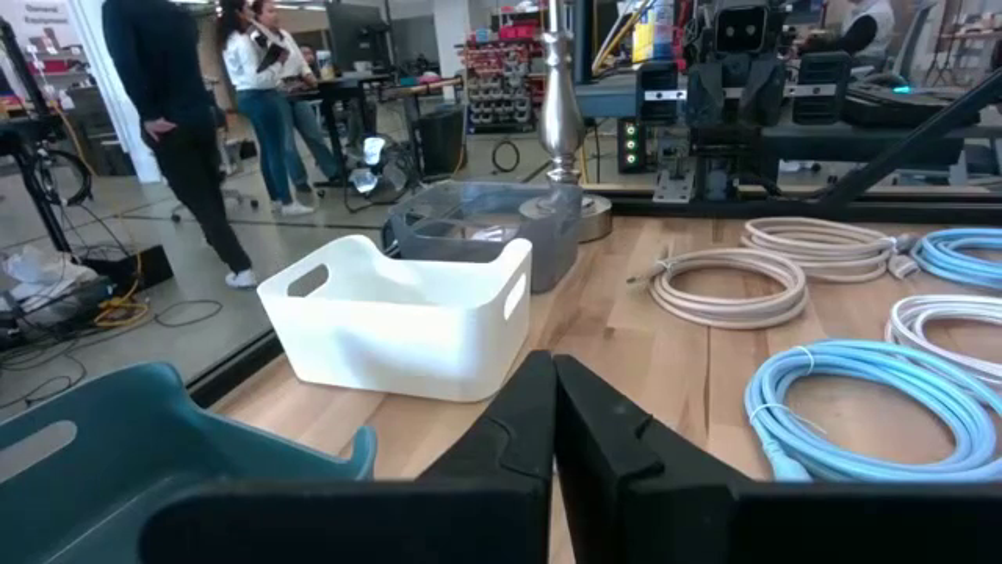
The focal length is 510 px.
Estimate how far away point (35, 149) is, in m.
2.562
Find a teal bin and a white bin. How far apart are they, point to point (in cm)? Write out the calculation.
Teal bin: at (116, 445), depth: about 28.8 cm
White bin: at (409, 328), depth: about 35.5 cm
Difference across the image: about 16.8 cm
Depth difference = 35.5 - 28.8 = 6.7 cm
Straight-line distance = sqrt(difference across the image^2 + depth difference^2) = sqrt(16.8^2 + 6.7^2) = 18.1 cm
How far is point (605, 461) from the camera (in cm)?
6.5
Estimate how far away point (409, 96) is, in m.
3.687
